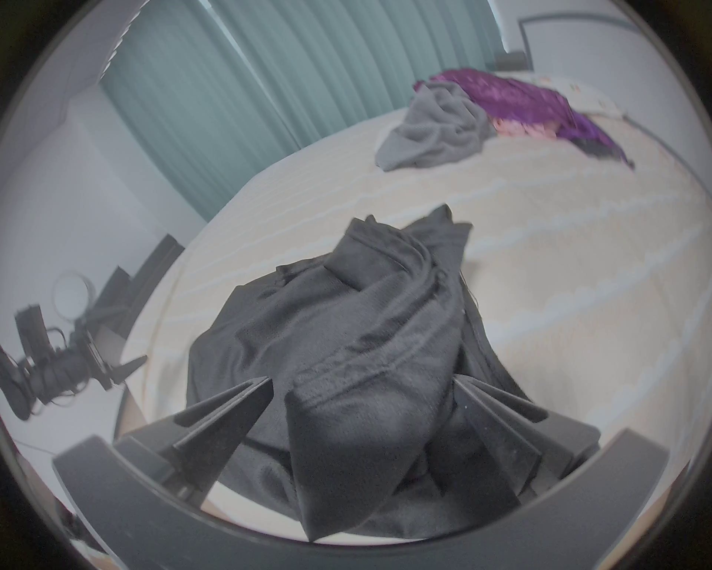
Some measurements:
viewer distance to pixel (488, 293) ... 12 cm
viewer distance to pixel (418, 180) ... 24 cm
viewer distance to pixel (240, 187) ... 162 cm
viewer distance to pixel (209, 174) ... 150 cm
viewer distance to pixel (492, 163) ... 21 cm
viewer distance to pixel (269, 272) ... 26 cm
